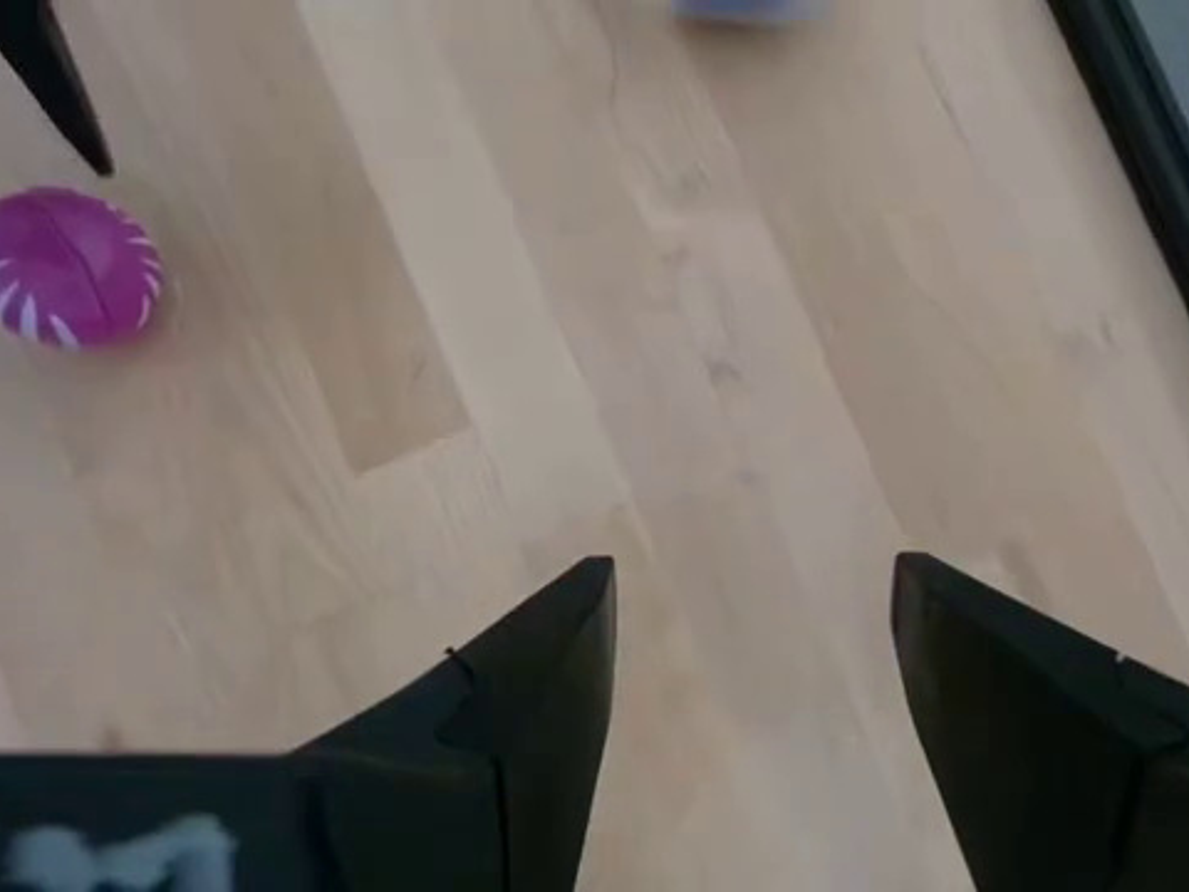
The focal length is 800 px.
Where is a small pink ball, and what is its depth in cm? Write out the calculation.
Location: (63, 273)
Endpoints: (38, 341), (82, 194)
Size in pixels = sqrt((82 - 38)**2 + (341 - 194)**2) = 153 px
Physical size ~ 5.2 cm
Distance = focal length * physical size / size in pixels = 800 * 5.2 / 153 = 27.2 cm
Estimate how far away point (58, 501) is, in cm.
29.0
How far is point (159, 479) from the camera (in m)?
0.295
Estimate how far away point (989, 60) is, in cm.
34.4
